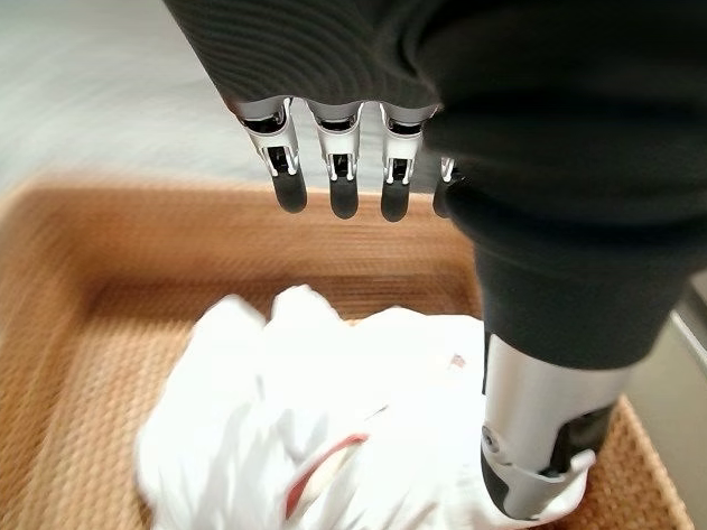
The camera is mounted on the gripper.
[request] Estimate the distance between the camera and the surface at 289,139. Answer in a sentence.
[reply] Along the camera's viewing axis, the surface at 289,139 is 14.5 cm out.
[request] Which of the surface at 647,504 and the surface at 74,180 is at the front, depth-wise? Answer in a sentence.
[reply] Weighing the surface at 647,504 against the surface at 74,180 for camera distance, the nearer is the surface at 647,504.
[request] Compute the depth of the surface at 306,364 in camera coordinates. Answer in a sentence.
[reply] The distance from the camera to the surface at 306,364 comes out to 20.6 cm.
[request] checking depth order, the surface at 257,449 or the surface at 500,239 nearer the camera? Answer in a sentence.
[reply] The surface at 257,449 and the surface at 500,239 differ in depth, and the closer of them is the surface at 500,239.
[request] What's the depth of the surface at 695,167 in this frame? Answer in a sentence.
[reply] The z-distance from the camera to the surface at 695,167 is 4.1 cm.
